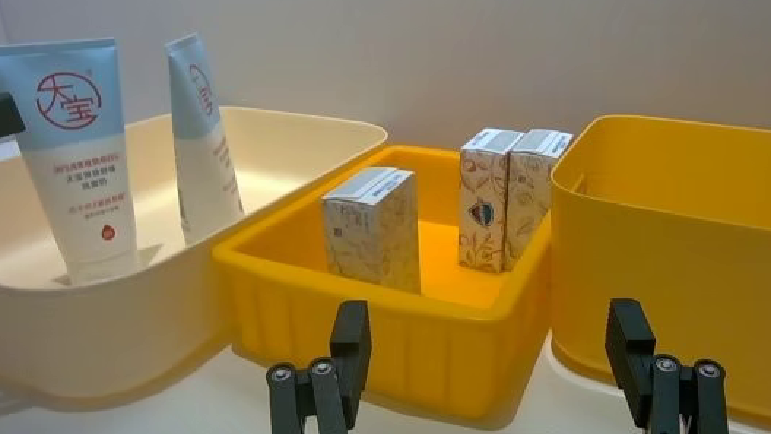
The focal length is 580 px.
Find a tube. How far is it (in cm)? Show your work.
Location: (208, 187)
Edge pixels: (175, 142), (223, 131)
Apparent size = sqrt((223 - 175)**2 + (142 - 131)**2) = 49 px
Physical size ~ 3.7 cm
Depth = focal length * physical size / apparent size = 580 * 3.7 / 49 = 43.8 cm
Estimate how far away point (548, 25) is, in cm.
47.4
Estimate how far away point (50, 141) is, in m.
0.373
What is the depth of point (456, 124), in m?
0.537
